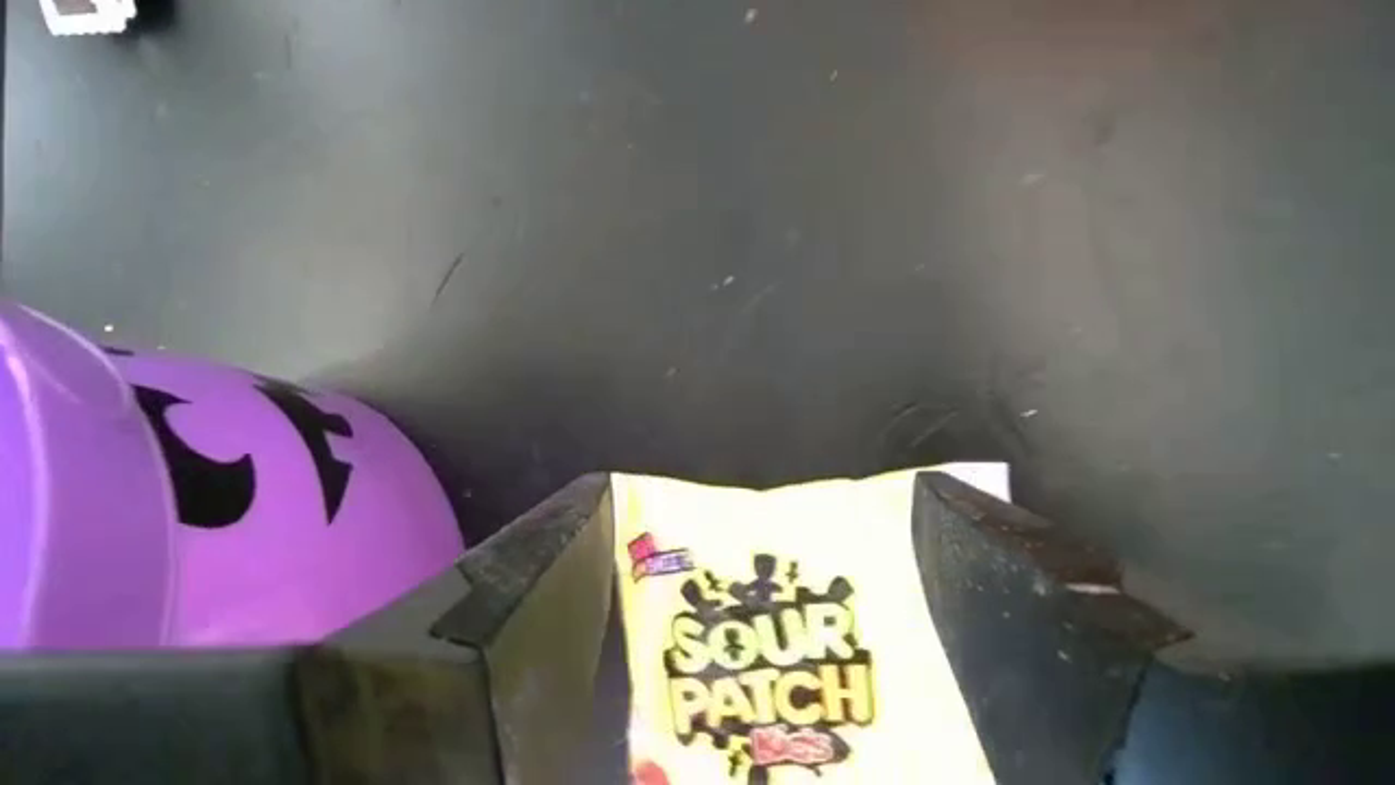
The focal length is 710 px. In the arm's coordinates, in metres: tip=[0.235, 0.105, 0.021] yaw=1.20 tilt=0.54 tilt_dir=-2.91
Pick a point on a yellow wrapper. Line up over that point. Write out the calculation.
Yellow wrapper: pixel (792, 679)
Going straight down, the gripper lands at: (778, 503)
Gap right in the image ~ 0.002 m
Gap up in the image ~ -0.029 m
Image right, in the arm's axes = (cos(yaw), sin(yaw)) = (cos(1.20), sin(1.20)) = (0.362, 0.932)
Image up, in the arm's axes = (-sin(yaw), cos(yaw)) = (-0.932, 0.362)
Move = gap right * image right + gap up * image up = 0.002 * (0.362, 0.932) + (-0.029) * (-0.932, 0.362) = (0.028, -0.009) m
Goal = tip + move = (0.235, 0.105) + (0.028, -0.009) = (0.263, 0.096) m
Distance to move = sqrt(0.028**2 + (-0.009)**2) = 0.029 m
Lined up already (within 0.02 m)? 0.029 >= 0.02, so no
